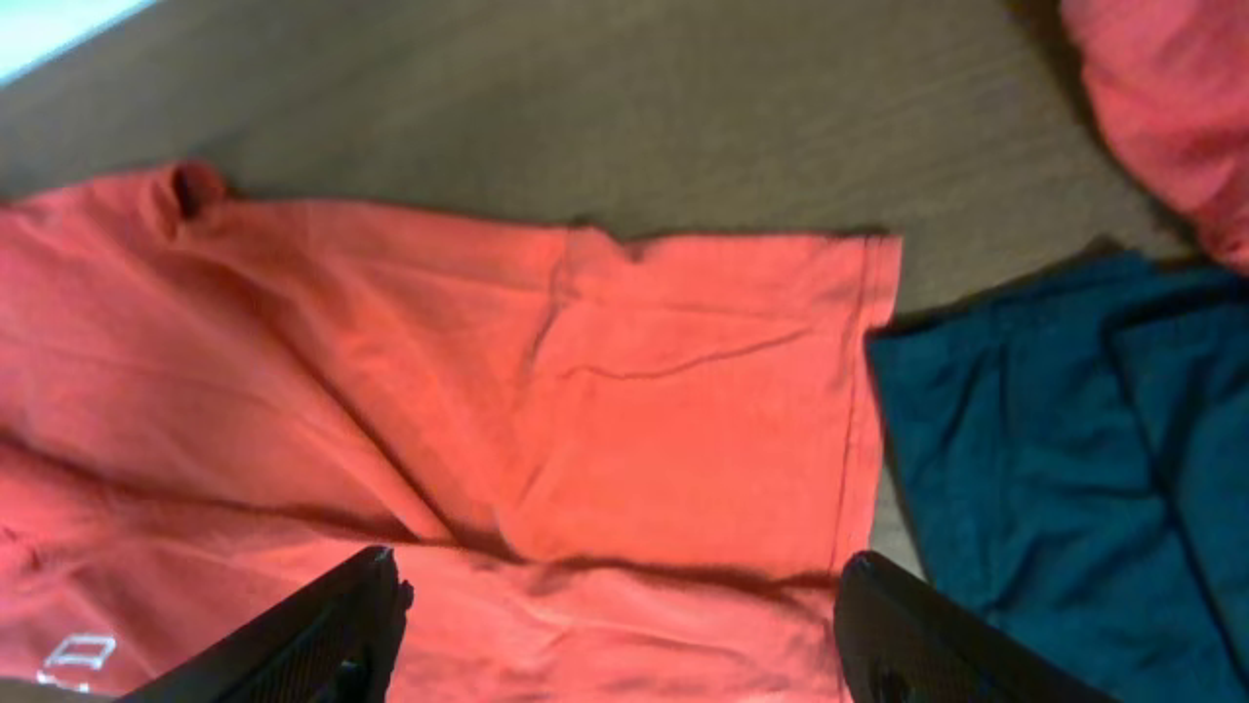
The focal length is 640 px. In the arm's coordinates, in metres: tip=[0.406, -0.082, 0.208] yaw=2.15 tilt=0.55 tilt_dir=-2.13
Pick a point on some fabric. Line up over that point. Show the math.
Fabric: at (305, 372)
Going straight down, the gripper lands at: (734, 451)
Error right in the picture ~ -0.249 m
Error up in the picture ~ 0.040 m
Picture right, in the arm's axes = (cos(yaw), sin(yaw)) = (cos(2.15), sin(2.15)) = (-0.547, 0.837)
Picture up, in the arm's axes = (-sin(yaw), cos(yaw)) = (-0.837, -0.547)
Move = error right * picture right + error up * picture up = -0.249 * (-0.547, 0.837) + 0.040 * (-0.837, -0.547) = (0.103, -0.230) m
New position = tip + move = (0.406, -0.082) + (0.103, -0.230) = (0.509, -0.312) m
Length of the move = sqrt(0.103**2 + (-0.230)**2) = 0.252 m
Lined up before moving (within 0.02 m)? 0.252 >= 0.02, so no
